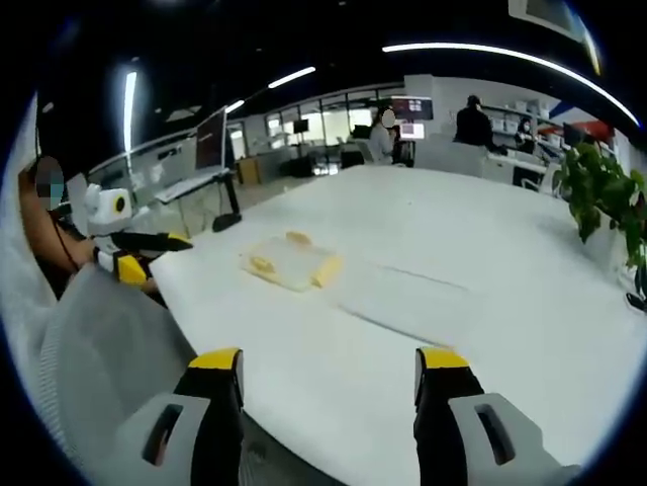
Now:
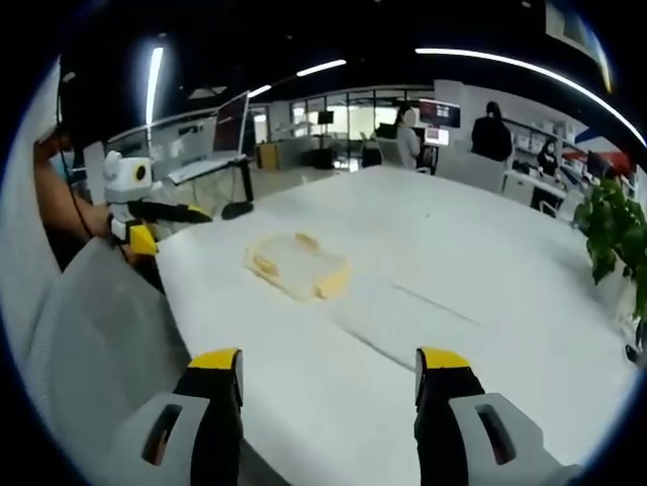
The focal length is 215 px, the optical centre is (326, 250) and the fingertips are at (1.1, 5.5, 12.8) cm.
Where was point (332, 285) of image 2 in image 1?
[326, 274]
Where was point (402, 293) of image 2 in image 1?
[395, 272]
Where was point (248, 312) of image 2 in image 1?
[249, 308]
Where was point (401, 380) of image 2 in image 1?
[403, 348]
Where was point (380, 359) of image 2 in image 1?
[381, 332]
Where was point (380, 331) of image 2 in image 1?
[378, 308]
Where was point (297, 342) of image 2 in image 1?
[300, 328]
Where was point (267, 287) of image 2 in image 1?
[265, 284]
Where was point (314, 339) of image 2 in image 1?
[316, 323]
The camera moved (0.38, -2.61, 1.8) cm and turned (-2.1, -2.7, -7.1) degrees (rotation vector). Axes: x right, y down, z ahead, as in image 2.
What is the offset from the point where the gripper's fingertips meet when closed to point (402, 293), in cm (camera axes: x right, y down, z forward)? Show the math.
In image 1: (395, 272)
Lens distortion: small
Corrected for the turn = (395, 272) rotated by (2.1, 2.7, 7.1) degrees = (403, 273)
Disparity in y = 273 - 293 = -20 px
Pixels from centre = 273 - 250 = 23 px
Depth = (focal length × move down - pixels from centre × move ahead) / disparity = (215 × (-2.61) - 23 × 1.8) / (-20) = (-561.15 - 41.4) / (-20) = -602.55 / (-20) = 30.1 cm
Right of the camera ≈ 11.3 cm
Down from the camera ≈ 6.4 cm
Offset = (right, down, depth) - fingertips = (11.3, 6.4, 30.1) - (1.1, 5.5, 12.8) = (10.2, 0.9, 17.3) cm
Between the fingers? no
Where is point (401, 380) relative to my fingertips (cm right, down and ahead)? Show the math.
In image 1: (403, 348)
Lens distortion: too large to triangulate
Depth ≈ 18.5 cm
Right of the camera ≈ 7.9 cm
Down from the camera ≈ 13.6 cm
Offset = (right, down, depth) - fingertips = (7.9, 13.6, 18.5) - (1.1, 5.5, 12.8) = (6.8, 8.1, 5.7) cm
Between the fingers? no
